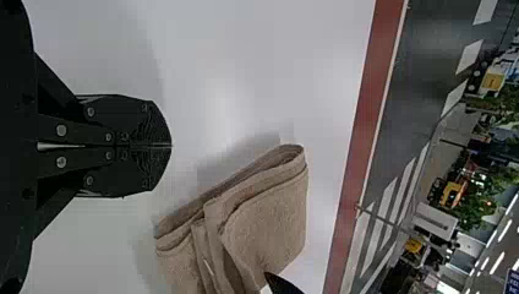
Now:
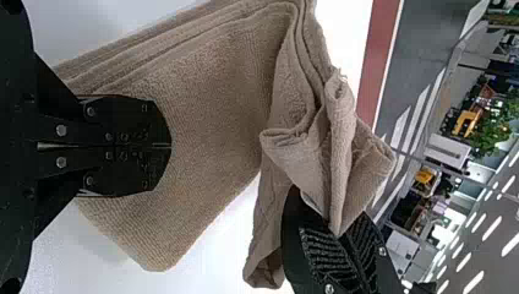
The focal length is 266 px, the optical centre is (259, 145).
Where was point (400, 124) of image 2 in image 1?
[388, 194]
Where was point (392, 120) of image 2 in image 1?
[380, 189]
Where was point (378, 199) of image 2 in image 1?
[367, 268]
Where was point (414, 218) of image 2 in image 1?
[405, 291]
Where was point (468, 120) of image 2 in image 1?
[454, 192]
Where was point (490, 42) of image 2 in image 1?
[469, 121]
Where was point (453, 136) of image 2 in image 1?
[441, 206]
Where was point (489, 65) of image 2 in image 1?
[468, 143]
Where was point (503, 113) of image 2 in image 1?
[487, 187]
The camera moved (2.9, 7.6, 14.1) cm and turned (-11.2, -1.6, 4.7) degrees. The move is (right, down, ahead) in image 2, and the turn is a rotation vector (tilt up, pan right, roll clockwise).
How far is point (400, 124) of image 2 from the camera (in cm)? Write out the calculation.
Match in image 1: (388, 194)
Lens distortion: small
Without the rotation = (388, 194) rotated by (11.2, 1.6, -4.7) degrees = (397, 131)
Parallax in y = 131 - 124 = 7 px, too small to triangulate
Depth: about 436.0 cm
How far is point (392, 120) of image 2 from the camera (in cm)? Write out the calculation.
Match in image 1: (380, 189)
Lens distortion: small
Without the rotation = (380, 189) rotated by (11.2, 1.6, -4.7) degrees = (389, 127)
Parallax in y = 127 - 120 = 7 px, too small to triangulate
Depth: about 389.3 cm
